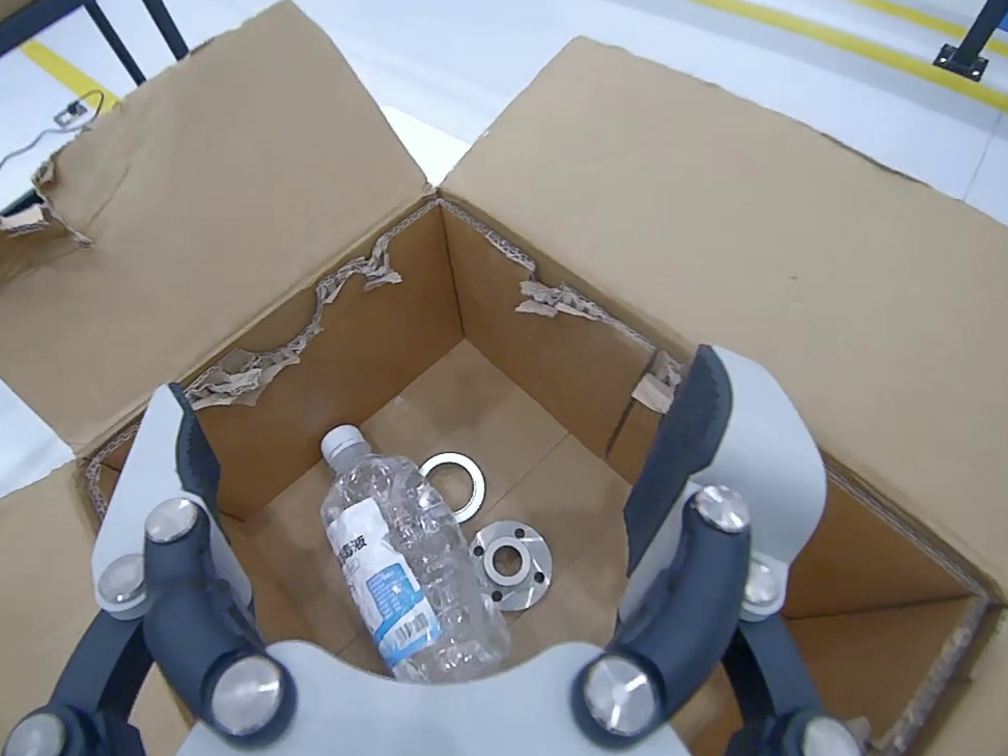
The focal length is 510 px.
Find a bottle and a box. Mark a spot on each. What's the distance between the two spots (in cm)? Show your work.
Bottle: at (432, 618), depth ~ 27.0 cm
Box: at (239, 234), depth ~ 25.0 cm
Offset in the image plane ~ 22.2 cm
Depth offset = 27.0 - 25.0 = 2.0 cm
Total distance = sqrt(offset in the image plane**2 + depth offset**2) = sqrt(22.2**2 + 2.0**2) = 22.3 cm
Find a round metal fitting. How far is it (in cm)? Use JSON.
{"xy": [510, 547], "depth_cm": 33.0}
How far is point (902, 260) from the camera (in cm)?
20.4
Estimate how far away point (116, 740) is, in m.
0.068
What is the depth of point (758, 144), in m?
0.239
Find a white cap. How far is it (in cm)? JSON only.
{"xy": [344, 436], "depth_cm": 35.0}
